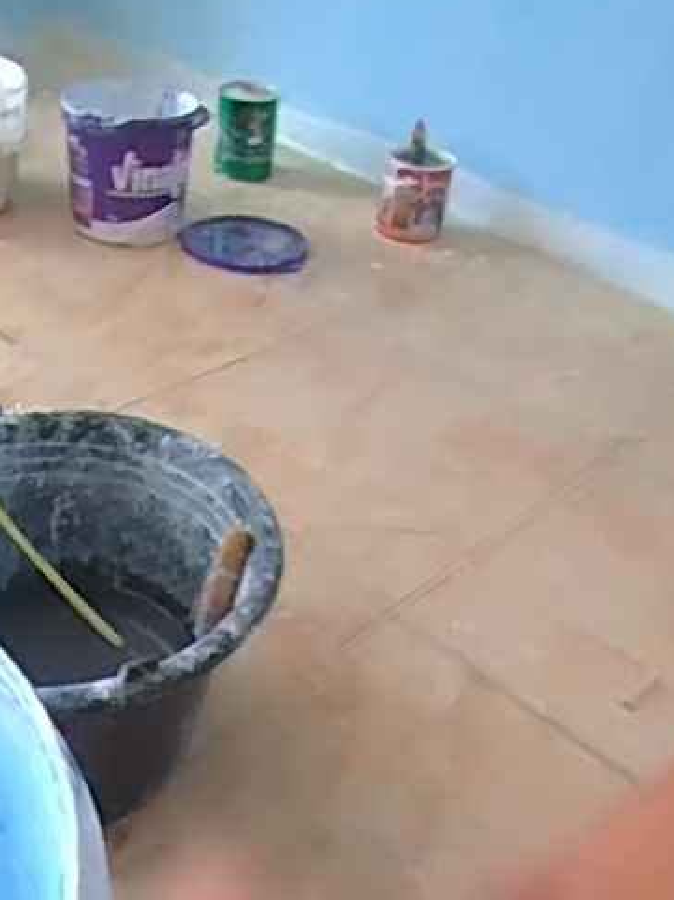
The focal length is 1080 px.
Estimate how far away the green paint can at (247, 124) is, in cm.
179.1
